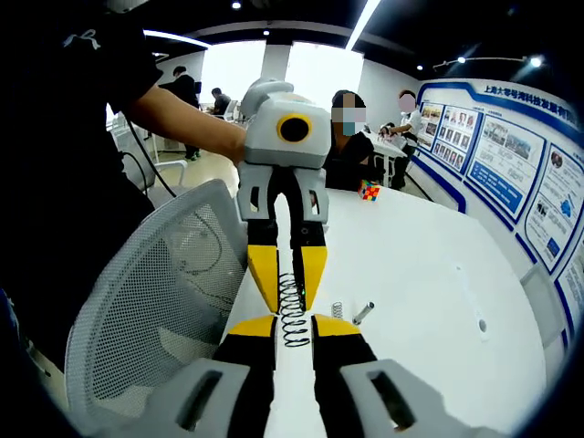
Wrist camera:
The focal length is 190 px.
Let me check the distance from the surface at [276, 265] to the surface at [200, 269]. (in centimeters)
Roughly 22.5 cm.
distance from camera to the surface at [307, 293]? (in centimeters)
Maybe 12.7 cm.
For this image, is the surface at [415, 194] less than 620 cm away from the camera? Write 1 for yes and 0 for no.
1
